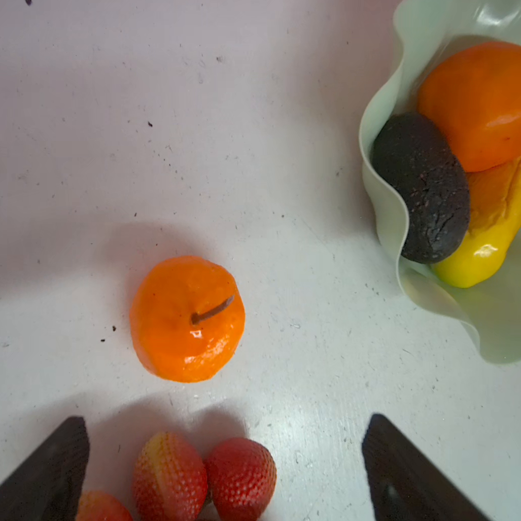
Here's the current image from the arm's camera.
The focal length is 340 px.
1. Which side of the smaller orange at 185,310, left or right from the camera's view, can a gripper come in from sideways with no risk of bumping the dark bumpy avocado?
left
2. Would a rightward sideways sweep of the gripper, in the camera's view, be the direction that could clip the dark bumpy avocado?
yes
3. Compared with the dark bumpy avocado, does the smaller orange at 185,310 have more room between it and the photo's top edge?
yes
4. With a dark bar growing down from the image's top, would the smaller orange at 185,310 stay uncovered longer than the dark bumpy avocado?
yes
